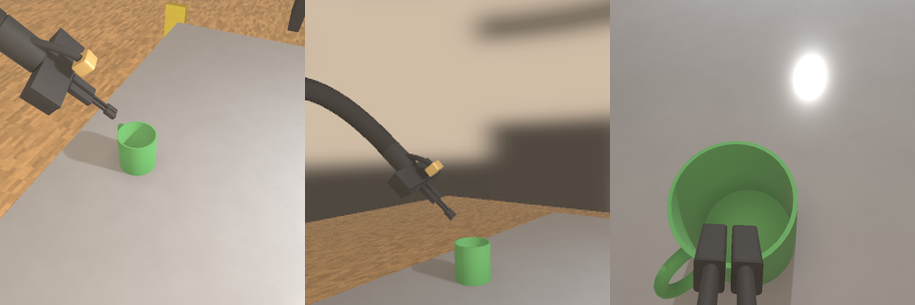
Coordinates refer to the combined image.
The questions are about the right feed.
Q1. Tell me how far the end effector's fingertips are from the mug. Use metres. Round it. Return JSON.
A1. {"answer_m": 0.17}

